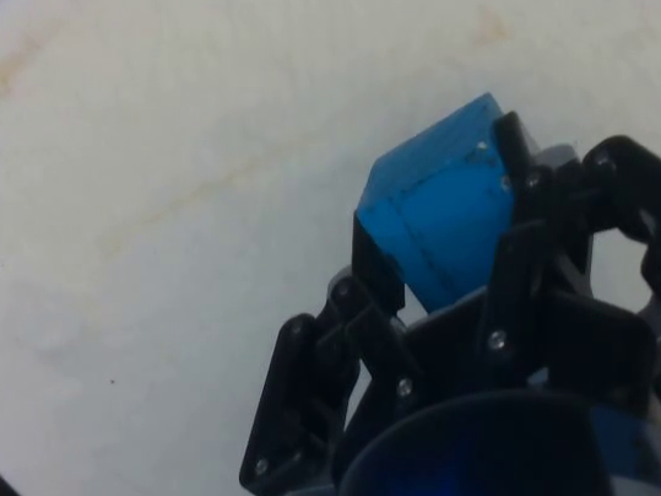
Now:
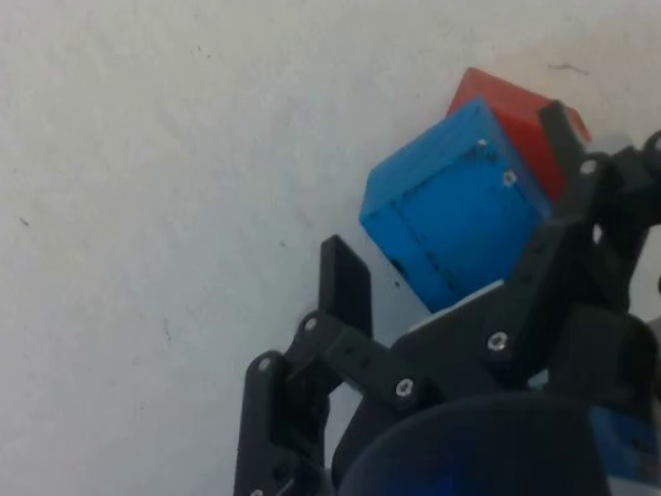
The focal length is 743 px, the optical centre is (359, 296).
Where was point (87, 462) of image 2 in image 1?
out of view
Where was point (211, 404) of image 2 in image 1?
out of view
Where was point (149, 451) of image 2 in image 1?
out of view
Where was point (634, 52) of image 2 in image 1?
out of view
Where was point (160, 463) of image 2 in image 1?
out of view
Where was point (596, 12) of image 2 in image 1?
out of view
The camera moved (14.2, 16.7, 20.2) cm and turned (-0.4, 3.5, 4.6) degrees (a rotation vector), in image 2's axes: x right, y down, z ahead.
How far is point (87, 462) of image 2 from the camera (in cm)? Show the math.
Match in image 1: out of view, so can't triangulate
Depth by eye ≈ 43.7 cm
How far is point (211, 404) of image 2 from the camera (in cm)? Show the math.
Match in image 1: out of view, so can't triangulate
Depth by eye ≈ 40.7 cm
